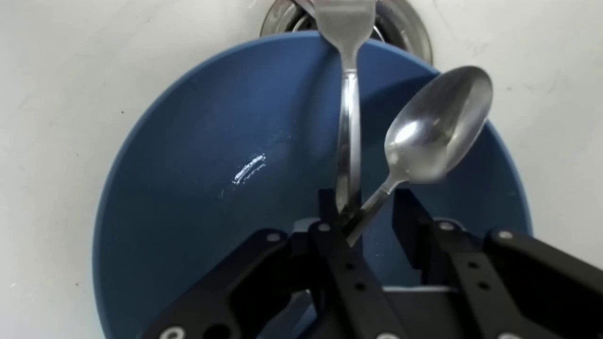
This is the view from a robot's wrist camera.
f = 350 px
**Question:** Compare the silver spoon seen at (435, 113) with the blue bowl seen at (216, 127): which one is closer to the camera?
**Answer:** The silver spoon

